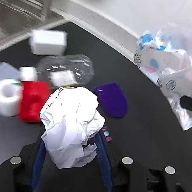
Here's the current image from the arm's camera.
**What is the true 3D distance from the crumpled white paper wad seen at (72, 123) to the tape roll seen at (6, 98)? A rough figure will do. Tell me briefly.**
Straight line: 5 inches.

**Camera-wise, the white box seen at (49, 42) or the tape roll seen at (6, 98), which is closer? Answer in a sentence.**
The tape roll is in front.

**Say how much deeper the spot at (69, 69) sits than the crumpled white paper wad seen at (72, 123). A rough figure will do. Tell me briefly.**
by 6 inches

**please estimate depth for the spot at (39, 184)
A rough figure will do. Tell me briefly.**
7 inches from the camera.

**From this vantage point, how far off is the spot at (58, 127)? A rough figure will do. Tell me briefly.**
Roughly 4 inches from the viewpoint.

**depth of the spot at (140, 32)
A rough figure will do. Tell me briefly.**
Roughly 17 inches from the viewpoint.

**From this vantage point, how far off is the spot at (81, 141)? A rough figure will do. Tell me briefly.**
Somewhere near 4 inches.

